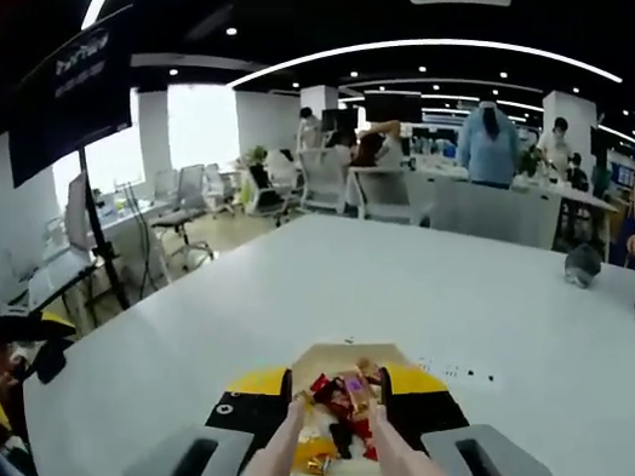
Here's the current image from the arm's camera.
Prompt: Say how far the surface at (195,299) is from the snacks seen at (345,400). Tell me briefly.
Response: Just about 41.8 centimeters.

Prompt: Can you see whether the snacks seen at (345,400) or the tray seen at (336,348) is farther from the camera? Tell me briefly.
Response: I think the tray.

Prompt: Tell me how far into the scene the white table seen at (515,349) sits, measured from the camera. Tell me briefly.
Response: Roughly 29.5 centimeters.

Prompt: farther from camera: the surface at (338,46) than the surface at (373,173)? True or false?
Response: True

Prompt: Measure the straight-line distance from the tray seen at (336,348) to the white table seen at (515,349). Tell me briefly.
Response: 29.9 centimeters or so.

